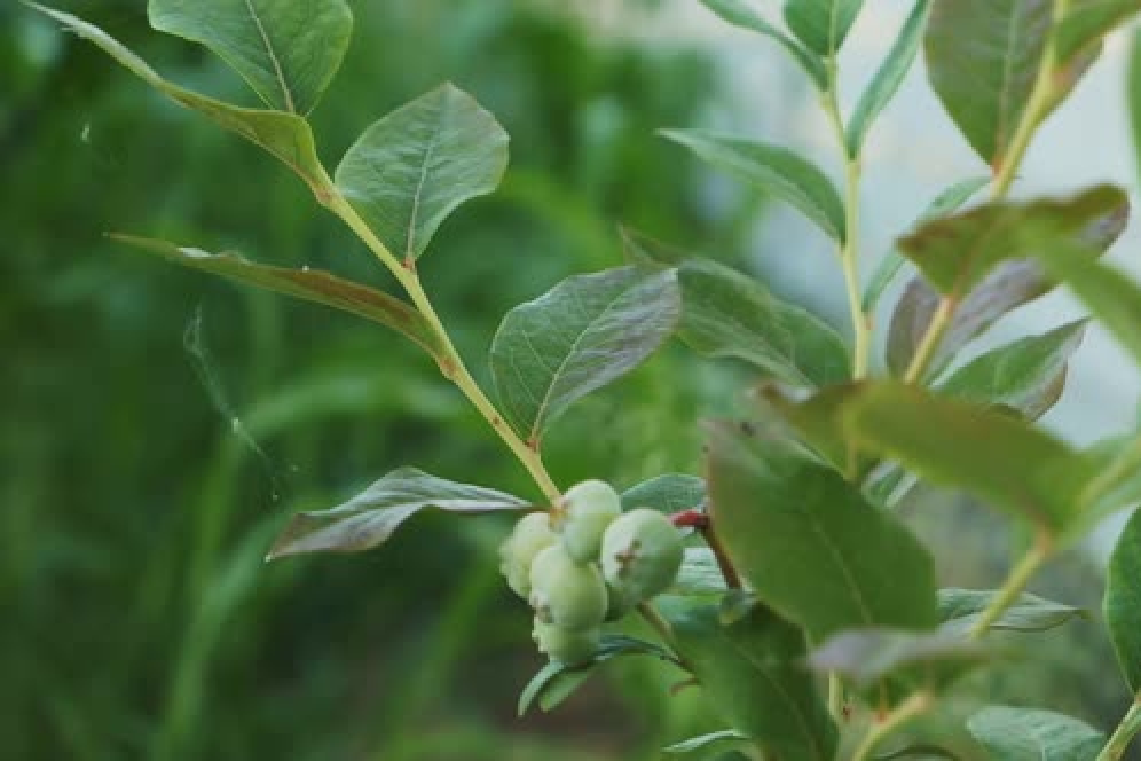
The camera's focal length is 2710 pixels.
Input: Please estimate how far the green leaf at pixel <301, 287> lies from the green blueberry at pixel <640, 555>.
Output: about 53 mm
Input: Kindly provide the distance between the cluster of unripe berries at pixel <587, 567> and the plant stem at pixel <851, 230>.
Output: about 67 mm
Input: Nearer to camera: the plant stem at pixel <851, 230>, or the green blueberry at pixel <640, 555>?
Output: the green blueberry
